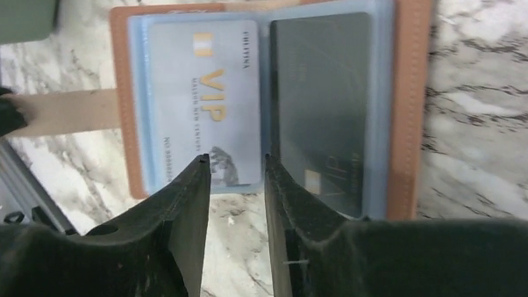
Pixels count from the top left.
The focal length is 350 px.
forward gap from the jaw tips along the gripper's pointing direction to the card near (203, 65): 47 mm
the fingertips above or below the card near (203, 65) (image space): Below
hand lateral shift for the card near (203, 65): Left by 16 mm
